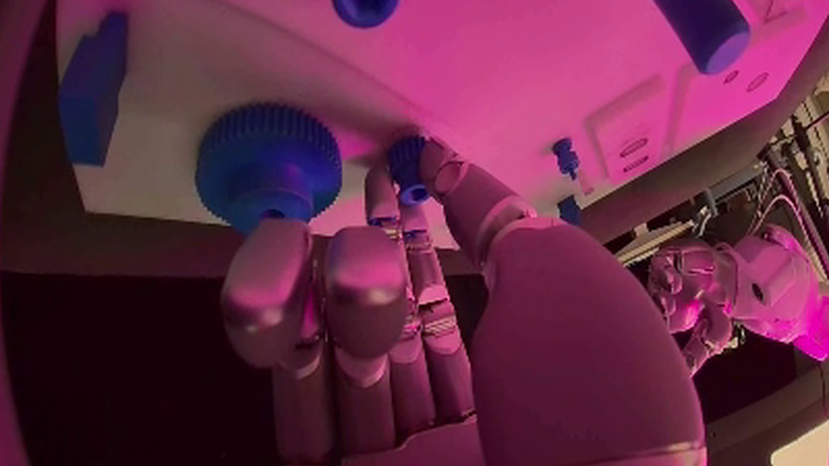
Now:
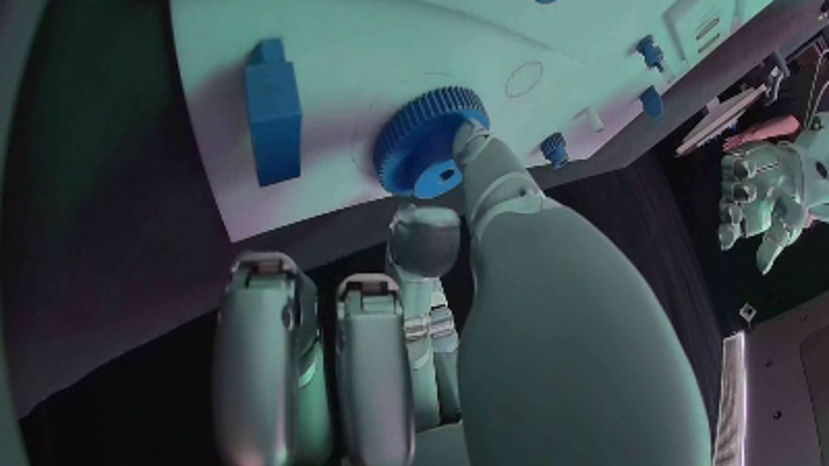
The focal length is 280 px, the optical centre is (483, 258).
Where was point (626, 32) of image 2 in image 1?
[537, 126]
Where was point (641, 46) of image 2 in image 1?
[556, 148]
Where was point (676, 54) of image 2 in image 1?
[599, 169]
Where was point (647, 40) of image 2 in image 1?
[564, 143]
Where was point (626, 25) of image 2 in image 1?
[536, 118]
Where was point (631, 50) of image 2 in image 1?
[544, 150]
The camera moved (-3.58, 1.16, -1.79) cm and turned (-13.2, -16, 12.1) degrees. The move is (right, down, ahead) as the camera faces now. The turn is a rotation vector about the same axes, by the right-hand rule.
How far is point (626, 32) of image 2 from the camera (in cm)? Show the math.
Match in image 1: (537, 126)
Lens distortion: too large to triangulate
Depth ≈ 13.2 cm
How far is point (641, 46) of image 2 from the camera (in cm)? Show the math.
Match in image 1: (556, 148)
Lens distortion: too large to triangulate
Depth ≈ 14.9 cm
